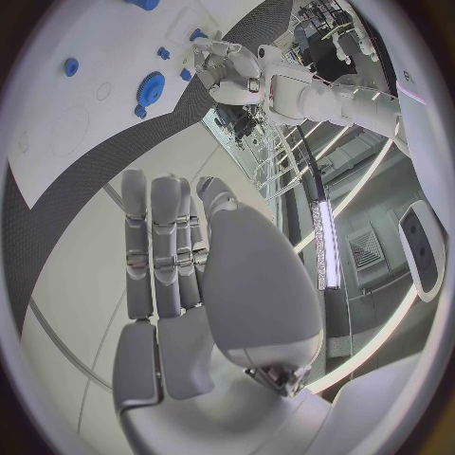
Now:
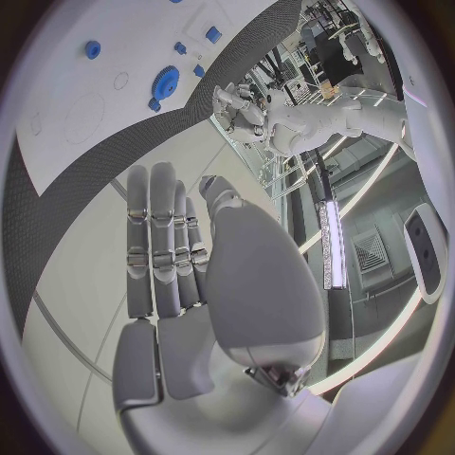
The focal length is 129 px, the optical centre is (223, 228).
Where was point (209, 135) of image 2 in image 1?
[201, 137]
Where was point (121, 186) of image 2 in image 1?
[114, 190]
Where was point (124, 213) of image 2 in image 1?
[120, 216]
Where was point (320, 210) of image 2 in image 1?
[314, 211]
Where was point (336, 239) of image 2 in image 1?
[329, 238]
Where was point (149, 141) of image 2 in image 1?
[138, 147]
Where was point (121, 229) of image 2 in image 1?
[115, 235]
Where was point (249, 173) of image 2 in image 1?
[243, 175]
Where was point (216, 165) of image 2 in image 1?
[210, 167]
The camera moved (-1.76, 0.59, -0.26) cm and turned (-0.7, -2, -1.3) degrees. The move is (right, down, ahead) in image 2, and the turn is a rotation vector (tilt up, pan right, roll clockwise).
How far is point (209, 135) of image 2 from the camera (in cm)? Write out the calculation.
In image 1: (201, 137)
Lens distortion: too large to triangulate
Depth by eye ≈ 131.6 cm
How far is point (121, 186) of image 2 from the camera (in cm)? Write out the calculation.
In image 1: (114, 190)
Lens distortion: too large to triangulate
Depth by eye ≈ 95.8 cm
